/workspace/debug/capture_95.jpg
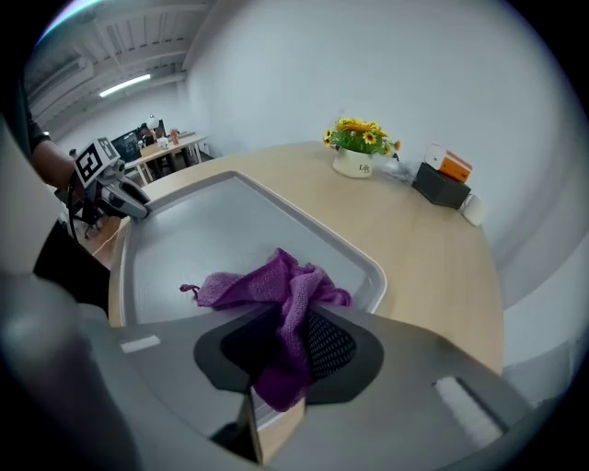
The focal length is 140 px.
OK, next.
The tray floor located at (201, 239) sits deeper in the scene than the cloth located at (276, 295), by 9 centimeters.
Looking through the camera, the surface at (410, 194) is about 36 centimeters away.
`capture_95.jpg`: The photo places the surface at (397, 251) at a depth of 20 centimeters.
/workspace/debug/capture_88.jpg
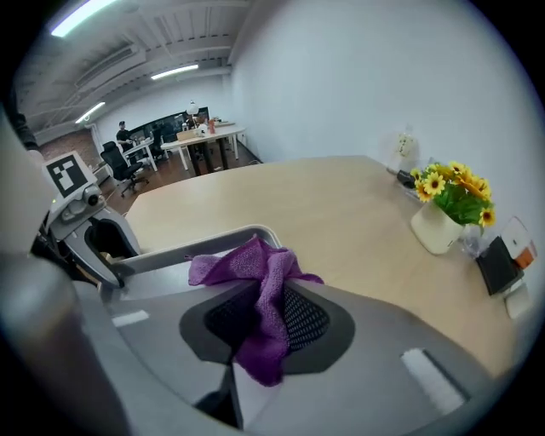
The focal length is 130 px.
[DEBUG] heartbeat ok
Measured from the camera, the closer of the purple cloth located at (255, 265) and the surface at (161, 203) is the purple cloth located at (255, 265).
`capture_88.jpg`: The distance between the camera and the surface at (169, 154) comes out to 327 centimeters.
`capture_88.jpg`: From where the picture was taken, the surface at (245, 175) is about 34 centimeters away.
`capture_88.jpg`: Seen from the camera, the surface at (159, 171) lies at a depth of 244 centimeters.
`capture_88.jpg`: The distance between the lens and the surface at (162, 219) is 22 centimeters.
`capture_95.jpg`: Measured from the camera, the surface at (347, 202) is 29 centimeters away.
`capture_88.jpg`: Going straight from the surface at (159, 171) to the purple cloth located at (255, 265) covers 378 centimeters.
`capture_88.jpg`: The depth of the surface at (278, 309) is 9 centimeters.
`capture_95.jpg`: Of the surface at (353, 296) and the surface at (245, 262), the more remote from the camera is the surface at (245, 262).
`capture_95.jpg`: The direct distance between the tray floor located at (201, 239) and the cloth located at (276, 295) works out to 15 centimeters.
